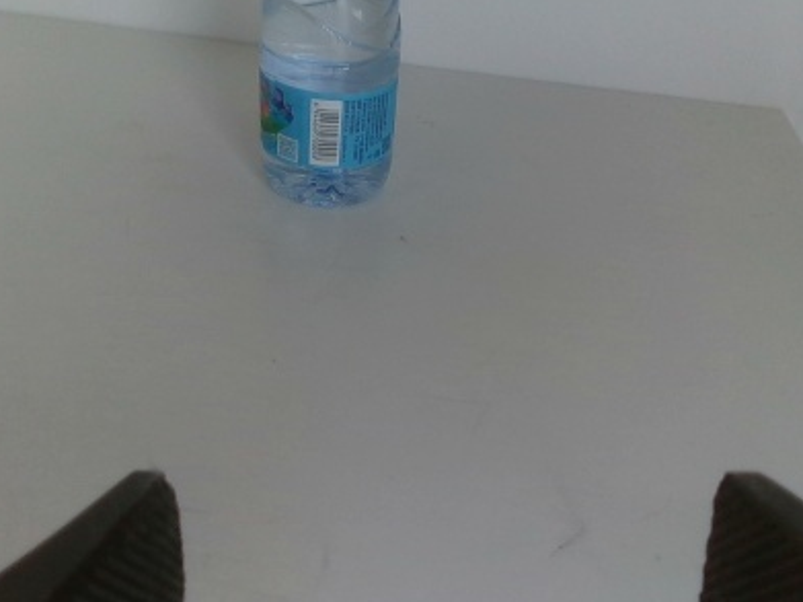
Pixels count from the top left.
Work out how far the gripper fingertips are from the bottle near (329, 58). (Unit: cm) Return JSON.
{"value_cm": 31.5}
